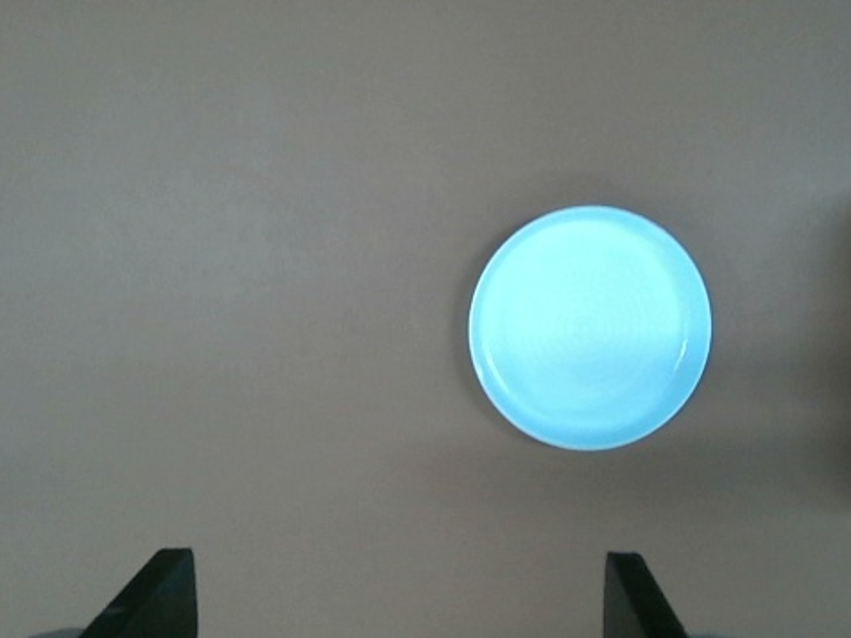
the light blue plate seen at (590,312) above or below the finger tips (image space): above
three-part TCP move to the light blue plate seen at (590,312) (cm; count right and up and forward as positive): [12.5, 4.1, 38.6]
